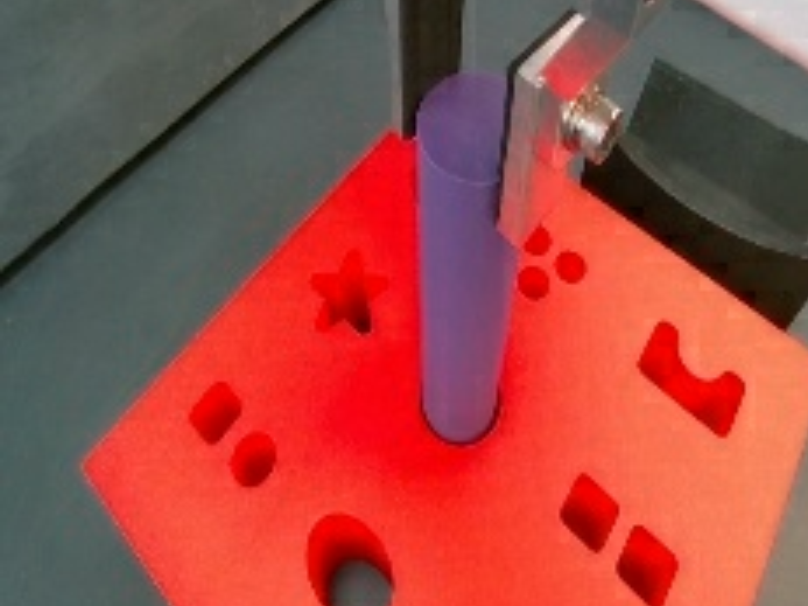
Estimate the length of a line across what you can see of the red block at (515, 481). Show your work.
True size ≈ 24.7 cm
Edges: (170, 371), (763, 560)
Apparent size = sqrt((763 - 170)^2 + (560 - 371)^2) = 622 px
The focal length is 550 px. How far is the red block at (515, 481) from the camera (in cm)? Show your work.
Depth = focal length * true size / apparent size = 550 * 24.7 / 622 = 21.8 cm
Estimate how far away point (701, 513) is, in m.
0.21
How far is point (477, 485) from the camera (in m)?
0.22
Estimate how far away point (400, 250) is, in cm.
26.9
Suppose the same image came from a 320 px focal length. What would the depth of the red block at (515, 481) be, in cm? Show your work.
Depth = focal length * true size / apparent size = 320 * 24.7 / 622 = 12.7 cm
